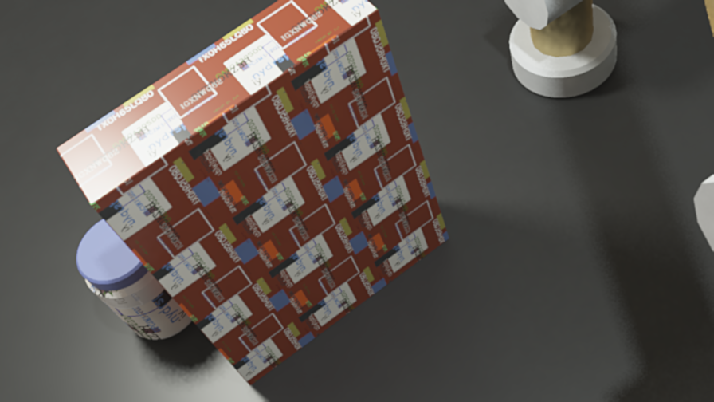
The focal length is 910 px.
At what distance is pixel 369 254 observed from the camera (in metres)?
0.704

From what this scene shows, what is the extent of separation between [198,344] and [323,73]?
30.9 centimetres

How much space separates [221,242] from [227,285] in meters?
0.046

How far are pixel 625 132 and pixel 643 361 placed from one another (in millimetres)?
208

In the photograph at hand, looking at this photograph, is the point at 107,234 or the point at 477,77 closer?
the point at 107,234

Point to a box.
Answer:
(268, 179)

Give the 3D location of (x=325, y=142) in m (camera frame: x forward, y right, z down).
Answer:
(0.591, -0.020, -0.038)

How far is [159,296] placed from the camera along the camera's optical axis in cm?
72.2

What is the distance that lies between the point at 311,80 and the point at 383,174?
0.123 meters

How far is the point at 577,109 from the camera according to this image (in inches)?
31.42

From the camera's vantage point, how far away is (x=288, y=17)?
557 mm

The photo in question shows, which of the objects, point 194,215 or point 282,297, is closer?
point 194,215

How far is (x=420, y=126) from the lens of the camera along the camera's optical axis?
830mm

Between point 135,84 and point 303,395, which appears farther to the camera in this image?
point 135,84

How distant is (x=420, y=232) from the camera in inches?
28.58

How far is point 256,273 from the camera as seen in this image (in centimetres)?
63.8

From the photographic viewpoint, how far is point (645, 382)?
2.142 feet

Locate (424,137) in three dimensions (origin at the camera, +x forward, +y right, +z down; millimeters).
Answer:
(822, 61, -57)
